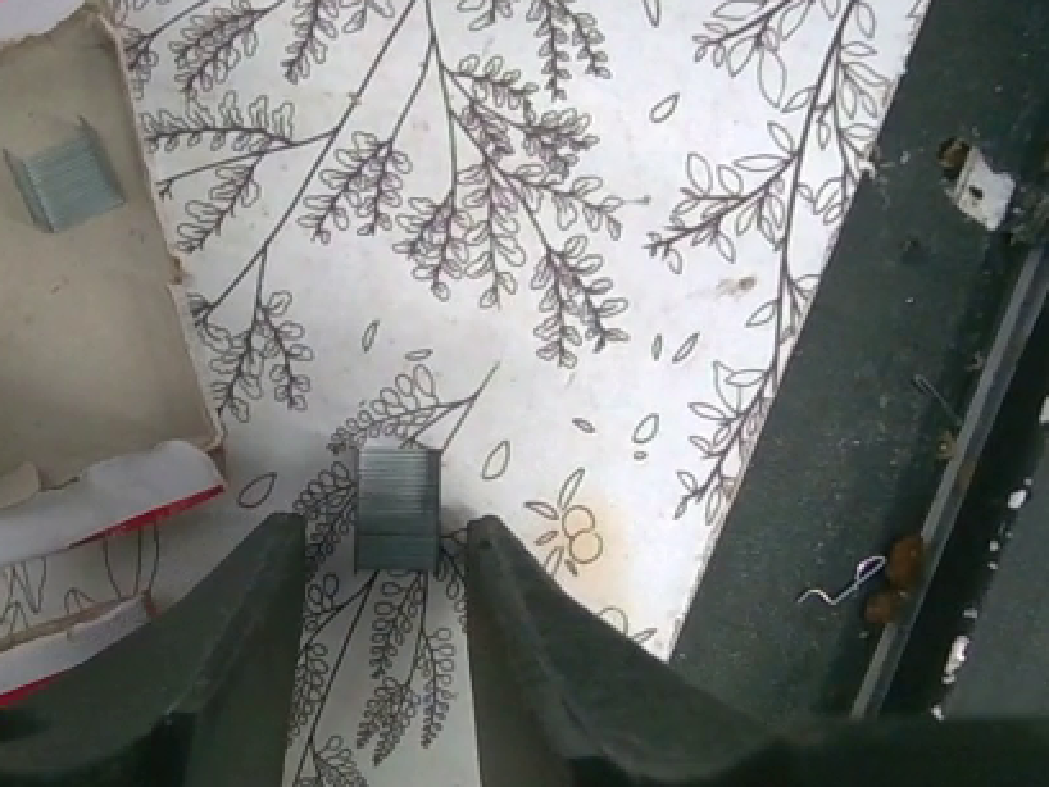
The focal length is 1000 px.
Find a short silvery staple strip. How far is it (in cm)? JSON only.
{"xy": [398, 506], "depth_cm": 15.2}
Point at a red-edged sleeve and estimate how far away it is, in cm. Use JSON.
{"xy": [1, 675], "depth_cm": 13.2}
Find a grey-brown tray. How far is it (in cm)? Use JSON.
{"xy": [34, 283], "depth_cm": 15.2}
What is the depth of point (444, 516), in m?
0.15
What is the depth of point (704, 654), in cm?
16.7
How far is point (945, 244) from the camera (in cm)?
17.4
